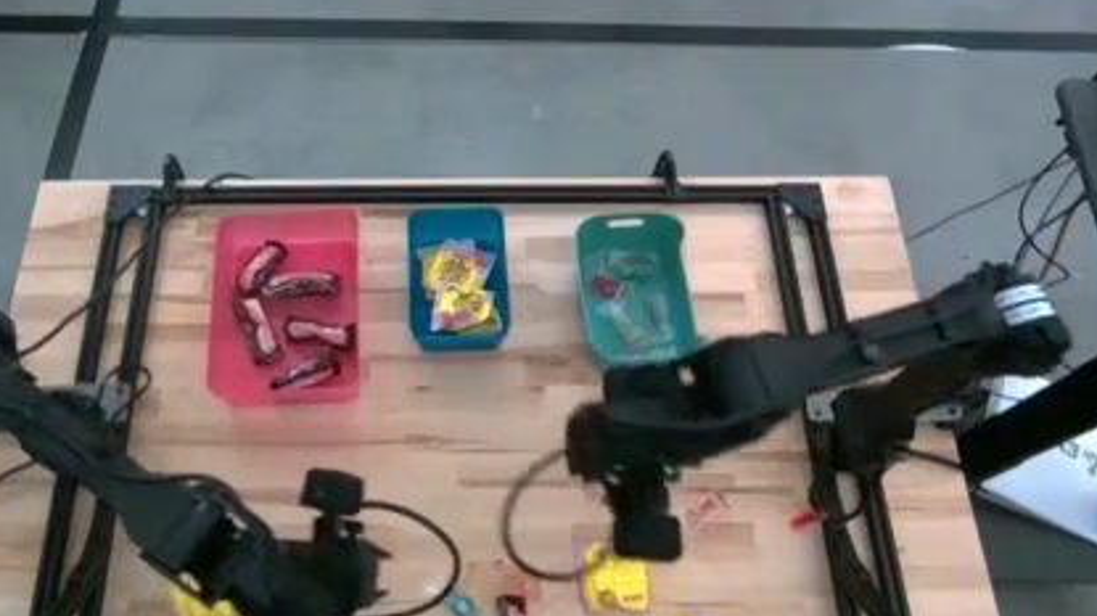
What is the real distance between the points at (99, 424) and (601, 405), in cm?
56.9
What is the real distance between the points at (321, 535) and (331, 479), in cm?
5.4
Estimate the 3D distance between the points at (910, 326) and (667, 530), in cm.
26.2
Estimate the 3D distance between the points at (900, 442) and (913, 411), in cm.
7.7
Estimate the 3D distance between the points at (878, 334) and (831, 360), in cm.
4.2
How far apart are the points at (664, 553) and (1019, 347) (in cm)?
32.1
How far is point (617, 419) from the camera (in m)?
0.64
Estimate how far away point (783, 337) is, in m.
0.63
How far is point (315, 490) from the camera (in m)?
0.83
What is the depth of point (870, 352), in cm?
62.3
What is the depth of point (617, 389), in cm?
80.6
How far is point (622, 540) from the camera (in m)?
0.73
